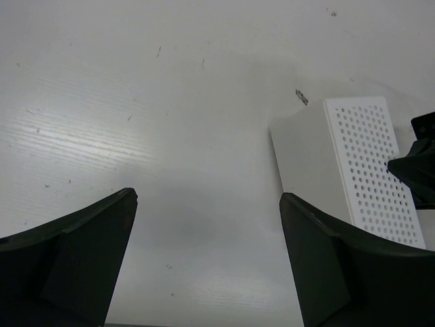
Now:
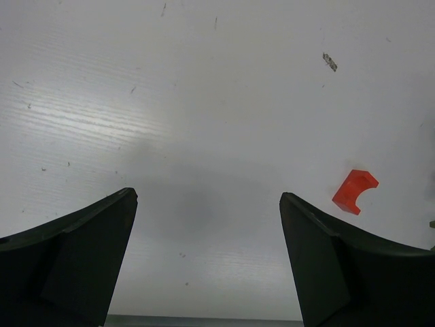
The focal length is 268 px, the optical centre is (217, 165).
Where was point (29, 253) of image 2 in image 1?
on the gripper
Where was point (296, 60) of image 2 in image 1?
[272, 95]
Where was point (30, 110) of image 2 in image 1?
[38, 133]
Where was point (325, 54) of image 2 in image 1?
[297, 91]
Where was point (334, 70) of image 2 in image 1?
[305, 104]
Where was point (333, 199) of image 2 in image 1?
hidden
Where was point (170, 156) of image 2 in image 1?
[160, 176]
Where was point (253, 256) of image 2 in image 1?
[234, 269]
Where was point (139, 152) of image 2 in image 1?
[133, 172]
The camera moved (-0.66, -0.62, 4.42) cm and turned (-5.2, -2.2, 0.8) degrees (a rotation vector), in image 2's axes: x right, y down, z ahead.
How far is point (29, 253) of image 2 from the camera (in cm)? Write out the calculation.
Match in image 1: it moves with the camera, so can't triangulate
Depth ≈ 6.6 cm
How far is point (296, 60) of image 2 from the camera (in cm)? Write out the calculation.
Match in image 1: (272, 95)
Lens distortion: small
Corrected for the turn = (272, 95) rotated by (5.2, 2.2, -0.8) degrees = (283, 67)
Parallax in x = 283 − 296 = -13 px
Pixels from centre = 283 − 217 = 66 px
Depth = (focal length × move right − pixels from centre × move ahead) ÷ parallax = (268 × (-0.66) − 66 × 4.42) ÷ (-13) = (-176.88 − 291.72) ÷ (-13) = -468.6 ÷ (-13) = 36.0 cm
